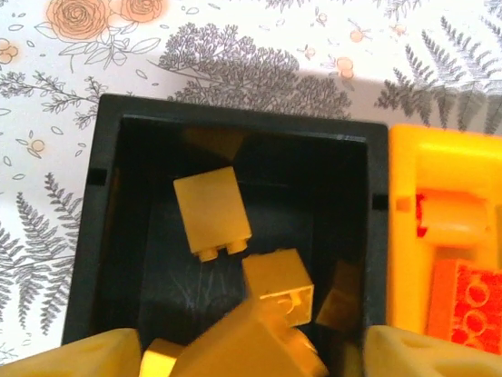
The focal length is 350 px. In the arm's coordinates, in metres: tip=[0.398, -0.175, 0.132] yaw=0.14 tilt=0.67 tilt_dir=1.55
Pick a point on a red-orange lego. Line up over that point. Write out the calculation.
Red-orange lego: pixel (467, 317)
Spot straight below the gripper: (228, 313)
Offset right in the picture ≈ 0.131 m
Offset up in the picture ≈ -0.004 m
Picture right, in the arm's axes = (cos(yaw), sin(yaw)) = (cos(0.14), sin(0.14)) = (0.990, 0.140)
Picture up, in the arm's axes = (-sin(yaw), cos(yaw)) = (-0.140, 0.990)
Move = offset right · picture right + offset up · picture up = 0.131 · (0.990, 0.140) + (-0.004) · (-0.140, 0.990) = (0.130, 0.014) m
Target = tip + move = (0.398, -0.175) + (0.130, 0.014) = (0.528, -0.161) m
Distance to move = √(0.130² + 0.014²) = 0.131 m
Lined up before moving (within 0.02 m)? 0.131 ≥ 0.02, so no
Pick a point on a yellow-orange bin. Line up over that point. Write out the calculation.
Yellow-orange bin: pixel (479, 174)
Spot straight below the gripper: (228, 313)
Offset right in the picture ≈ 0.120 m
Offset up in the picture ≈ 0.066 m
Picture right, in the arm's axes = (cos(yaw), sin(yaw)) = (cos(0.14), sin(0.14)) = (0.990, 0.140)
Picture up, in the arm's axes = (-sin(yaw), cos(yaw)) = (-0.140, 0.990)
Move = offset right · picture right + offset up · picture up = 0.120 · (0.990, 0.140) + 0.066 · (-0.140, 0.990) = (0.110, 0.082) m
Target = tip + move = (0.398, -0.175) + (0.110, 0.082) = (0.508, -0.093) m
Distance to move = √(0.110² + 0.082²) = 0.137 m
Lined up before moving (within 0.02 m)? 0.137 ≥ 0.02, so no
